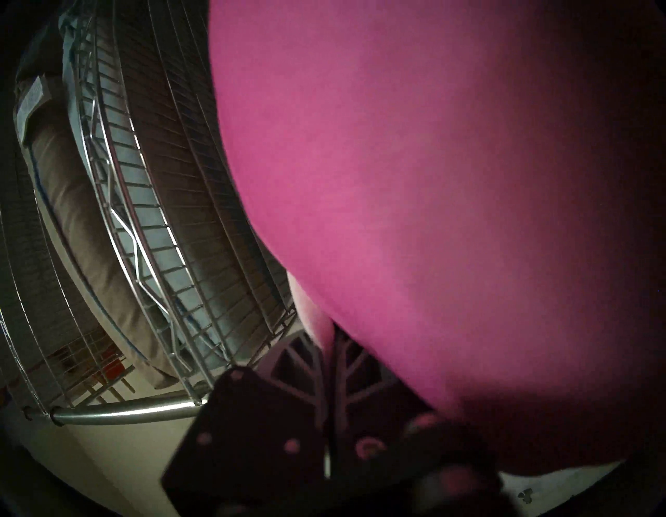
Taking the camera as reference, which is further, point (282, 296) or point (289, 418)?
point (282, 296)

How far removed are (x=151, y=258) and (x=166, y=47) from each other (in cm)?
36.7

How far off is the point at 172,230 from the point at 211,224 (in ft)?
0.23

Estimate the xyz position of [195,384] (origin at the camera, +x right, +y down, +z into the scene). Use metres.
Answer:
(-0.117, 0.110, 0.201)

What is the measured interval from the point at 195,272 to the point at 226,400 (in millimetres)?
208

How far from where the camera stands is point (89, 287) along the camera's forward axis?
25.2 centimetres

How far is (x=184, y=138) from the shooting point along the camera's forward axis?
0.979ft

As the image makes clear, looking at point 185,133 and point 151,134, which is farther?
point 185,133

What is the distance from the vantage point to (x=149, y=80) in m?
0.25

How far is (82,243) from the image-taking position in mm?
241

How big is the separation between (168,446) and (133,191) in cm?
129.4

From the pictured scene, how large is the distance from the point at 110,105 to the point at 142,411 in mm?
307

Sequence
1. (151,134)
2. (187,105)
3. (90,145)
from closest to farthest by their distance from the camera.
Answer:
(90,145), (151,134), (187,105)

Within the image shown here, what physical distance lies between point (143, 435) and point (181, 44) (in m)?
1.47

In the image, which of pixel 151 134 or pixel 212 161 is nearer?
pixel 151 134

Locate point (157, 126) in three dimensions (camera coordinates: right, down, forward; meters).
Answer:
(-0.194, -0.145, 0.251)

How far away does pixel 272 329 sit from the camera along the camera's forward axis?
13.29 inches

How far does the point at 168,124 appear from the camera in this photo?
0.27 m

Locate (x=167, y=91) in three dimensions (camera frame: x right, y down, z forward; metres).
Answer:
(-0.216, -0.217, 0.288)

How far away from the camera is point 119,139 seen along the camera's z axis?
0.20 metres

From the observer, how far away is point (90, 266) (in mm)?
247

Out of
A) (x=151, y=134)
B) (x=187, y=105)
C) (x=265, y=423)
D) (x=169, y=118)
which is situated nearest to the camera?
(x=265, y=423)

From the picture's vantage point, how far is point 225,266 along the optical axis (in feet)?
0.97
